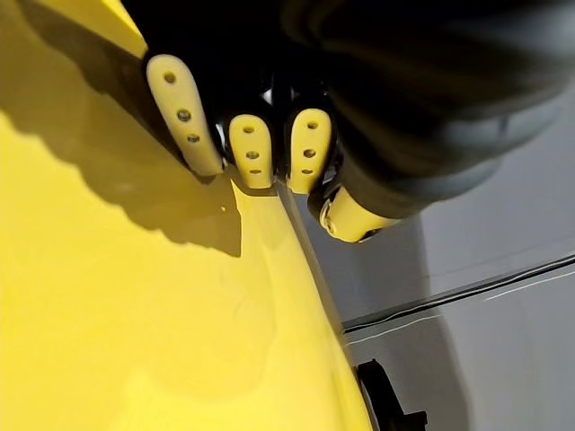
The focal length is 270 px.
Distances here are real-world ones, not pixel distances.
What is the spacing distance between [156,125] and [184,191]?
0.021 m

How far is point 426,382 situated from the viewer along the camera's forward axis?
0.822 m

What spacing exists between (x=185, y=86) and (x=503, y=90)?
0.236 ft

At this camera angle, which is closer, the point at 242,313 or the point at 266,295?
the point at 242,313

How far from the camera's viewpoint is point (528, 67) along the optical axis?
43 mm

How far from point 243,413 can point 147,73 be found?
3.39 inches

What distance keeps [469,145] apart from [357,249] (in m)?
0.697

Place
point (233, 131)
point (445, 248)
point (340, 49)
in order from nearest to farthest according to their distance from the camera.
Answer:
point (340, 49) → point (233, 131) → point (445, 248)

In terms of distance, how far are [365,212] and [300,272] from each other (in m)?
0.108

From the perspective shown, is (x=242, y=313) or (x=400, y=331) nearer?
(x=242, y=313)

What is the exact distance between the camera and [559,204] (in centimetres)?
73.5

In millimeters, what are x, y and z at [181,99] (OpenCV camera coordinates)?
(-31, -33, 74)

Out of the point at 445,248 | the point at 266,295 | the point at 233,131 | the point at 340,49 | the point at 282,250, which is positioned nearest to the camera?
the point at 340,49

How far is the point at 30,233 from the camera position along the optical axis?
0.108 ft

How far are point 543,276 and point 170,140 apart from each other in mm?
1021

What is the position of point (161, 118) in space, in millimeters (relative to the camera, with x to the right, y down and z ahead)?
(-41, -31, 81)

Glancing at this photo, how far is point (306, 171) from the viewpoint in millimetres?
95

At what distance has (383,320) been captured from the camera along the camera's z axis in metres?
0.782

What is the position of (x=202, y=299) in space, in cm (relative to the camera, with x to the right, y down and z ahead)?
(-2.3, 1.9, 6.7)

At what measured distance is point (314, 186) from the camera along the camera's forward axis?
0.101 m

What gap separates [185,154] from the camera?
8.9 centimetres

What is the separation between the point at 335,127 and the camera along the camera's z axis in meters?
0.078

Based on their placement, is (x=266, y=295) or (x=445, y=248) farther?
(x=445, y=248)
